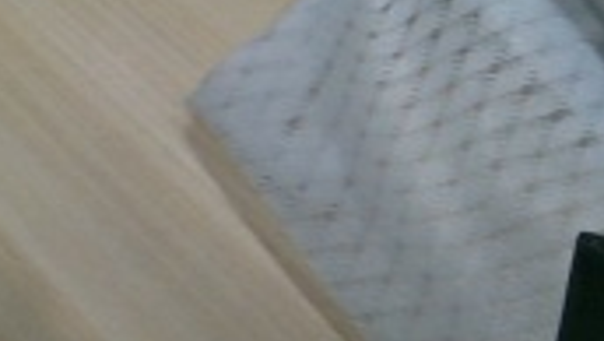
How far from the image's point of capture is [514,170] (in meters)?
0.14

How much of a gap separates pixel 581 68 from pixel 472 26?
0.75 inches

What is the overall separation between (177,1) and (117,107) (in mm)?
28

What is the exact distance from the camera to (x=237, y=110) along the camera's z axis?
0.433 ft

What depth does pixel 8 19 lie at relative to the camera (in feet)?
0.49

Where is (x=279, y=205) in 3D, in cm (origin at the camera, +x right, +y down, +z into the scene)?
(-0.4, 0.6, 12.8)

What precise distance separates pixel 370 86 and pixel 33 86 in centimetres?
6.3

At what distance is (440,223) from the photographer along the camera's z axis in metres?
0.14

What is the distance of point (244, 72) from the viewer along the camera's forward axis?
0.13 meters

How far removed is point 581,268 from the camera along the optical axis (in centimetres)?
9.2

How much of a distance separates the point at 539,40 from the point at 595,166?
23 millimetres

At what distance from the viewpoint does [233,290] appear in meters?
0.12

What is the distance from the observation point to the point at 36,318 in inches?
4.68

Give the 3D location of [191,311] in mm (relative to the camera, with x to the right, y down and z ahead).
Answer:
(-18, 23, 123)

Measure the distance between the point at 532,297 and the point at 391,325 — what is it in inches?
0.92

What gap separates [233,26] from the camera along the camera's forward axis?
15.3 cm

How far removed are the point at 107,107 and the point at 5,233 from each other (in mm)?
31

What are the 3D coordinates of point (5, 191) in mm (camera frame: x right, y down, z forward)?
(-53, 4, 129)
